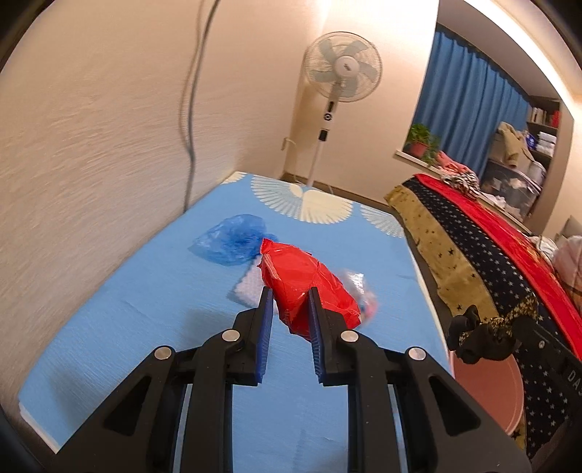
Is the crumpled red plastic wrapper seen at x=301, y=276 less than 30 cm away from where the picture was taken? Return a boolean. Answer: true
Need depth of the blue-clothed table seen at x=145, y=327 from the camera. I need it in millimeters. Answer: 183 mm
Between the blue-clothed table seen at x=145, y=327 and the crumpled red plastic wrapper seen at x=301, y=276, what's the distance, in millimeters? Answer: 180 mm
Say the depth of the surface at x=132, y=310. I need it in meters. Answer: 0.192 m
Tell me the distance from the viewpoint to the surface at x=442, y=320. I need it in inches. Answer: 20.4 in
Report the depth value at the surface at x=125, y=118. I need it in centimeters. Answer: 16.9 cm
